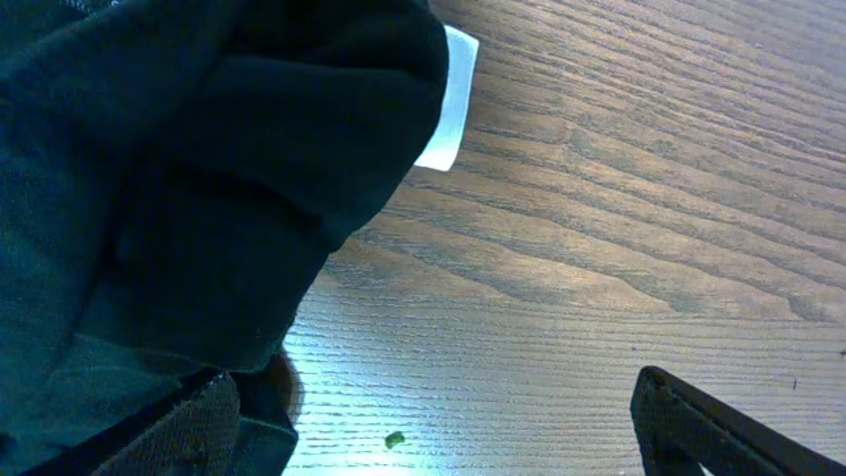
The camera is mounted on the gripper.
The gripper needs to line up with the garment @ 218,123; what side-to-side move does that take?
5.6cm to the left

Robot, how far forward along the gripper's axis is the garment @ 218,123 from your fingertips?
approx. 4.8cm

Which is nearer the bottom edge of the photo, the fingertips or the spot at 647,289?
the fingertips

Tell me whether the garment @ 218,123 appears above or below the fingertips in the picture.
above

